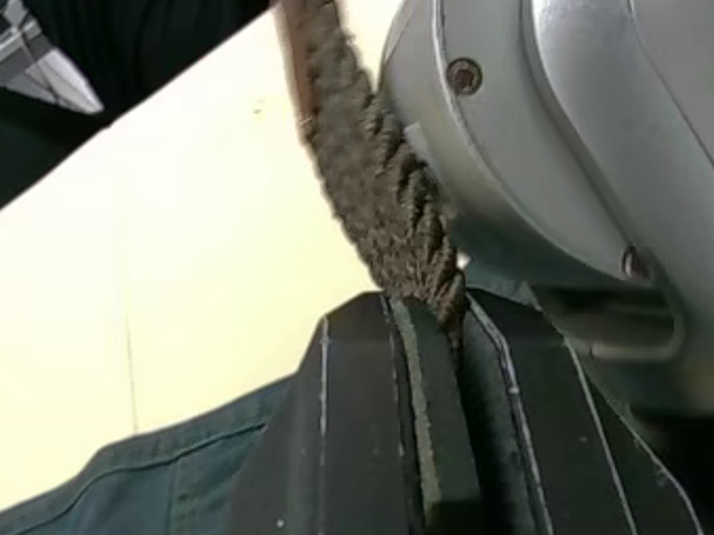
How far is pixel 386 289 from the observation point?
0.11 meters

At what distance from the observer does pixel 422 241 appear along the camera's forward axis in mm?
104

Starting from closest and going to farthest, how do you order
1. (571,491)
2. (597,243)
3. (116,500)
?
(571,491), (597,243), (116,500)

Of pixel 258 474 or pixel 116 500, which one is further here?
pixel 116 500

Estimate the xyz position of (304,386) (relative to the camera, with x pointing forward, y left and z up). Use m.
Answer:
(0.070, 0.004, -0.010)

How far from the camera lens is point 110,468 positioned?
0.38 m

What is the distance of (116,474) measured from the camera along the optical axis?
0.38 metres

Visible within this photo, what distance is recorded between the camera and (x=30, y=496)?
1.330 ft

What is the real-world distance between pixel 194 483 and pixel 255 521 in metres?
0.30

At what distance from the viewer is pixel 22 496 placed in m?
0.41

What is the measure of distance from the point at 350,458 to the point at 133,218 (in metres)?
0.53

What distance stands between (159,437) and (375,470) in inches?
13.03

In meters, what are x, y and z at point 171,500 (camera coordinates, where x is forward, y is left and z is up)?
(0.350, 0.079, -0.100)

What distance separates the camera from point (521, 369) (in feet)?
0.23

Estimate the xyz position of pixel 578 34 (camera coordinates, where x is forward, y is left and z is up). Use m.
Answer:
(0.100, -0.027, 0.028)

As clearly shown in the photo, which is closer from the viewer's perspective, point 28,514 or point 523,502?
point 523,502

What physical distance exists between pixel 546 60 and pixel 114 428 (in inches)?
13.81

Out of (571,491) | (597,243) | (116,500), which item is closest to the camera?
(571,491)

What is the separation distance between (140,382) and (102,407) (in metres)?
0.02

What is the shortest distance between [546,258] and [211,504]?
10.42 inches

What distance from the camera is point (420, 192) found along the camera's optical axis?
0.353ft

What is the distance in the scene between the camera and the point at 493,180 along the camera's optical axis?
0.10 m
